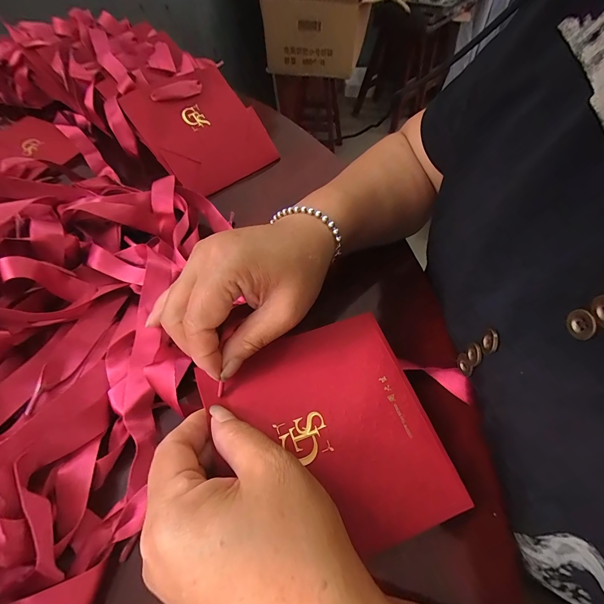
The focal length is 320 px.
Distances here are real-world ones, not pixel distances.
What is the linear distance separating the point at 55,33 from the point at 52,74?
0.098 m

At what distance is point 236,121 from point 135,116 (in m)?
0.116

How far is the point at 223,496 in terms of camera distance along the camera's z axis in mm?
127

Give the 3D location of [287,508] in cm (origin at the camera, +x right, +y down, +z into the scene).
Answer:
(-0.5, 8.1, 12.4)

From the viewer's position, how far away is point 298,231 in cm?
20.1

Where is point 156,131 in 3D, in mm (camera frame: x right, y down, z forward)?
(-169, -197, 367)

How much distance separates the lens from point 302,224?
209mm

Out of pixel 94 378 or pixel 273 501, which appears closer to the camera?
pixel 273 501

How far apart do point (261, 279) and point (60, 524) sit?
188 millimetres

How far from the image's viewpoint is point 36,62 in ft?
1.380

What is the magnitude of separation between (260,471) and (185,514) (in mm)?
32

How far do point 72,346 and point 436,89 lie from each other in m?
2.800

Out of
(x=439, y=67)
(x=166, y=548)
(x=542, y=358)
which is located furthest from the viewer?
(x=439, y=67)

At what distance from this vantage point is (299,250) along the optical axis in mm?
193

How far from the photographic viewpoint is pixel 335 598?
4.28 inches

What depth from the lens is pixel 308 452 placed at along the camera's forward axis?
18.4 cm

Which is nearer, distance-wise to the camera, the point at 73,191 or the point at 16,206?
the point at 16,206

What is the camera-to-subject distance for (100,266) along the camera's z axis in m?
0.272

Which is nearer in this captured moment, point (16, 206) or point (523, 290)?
point (523, 290)

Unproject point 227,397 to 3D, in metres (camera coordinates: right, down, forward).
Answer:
(-0.047, 0.061, 0.202)

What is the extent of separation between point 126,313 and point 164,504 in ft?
0.588

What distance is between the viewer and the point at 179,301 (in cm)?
18.4

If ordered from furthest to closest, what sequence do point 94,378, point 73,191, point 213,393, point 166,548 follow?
point 73,191 → point 94,378 → point 213,393 → point 166,548
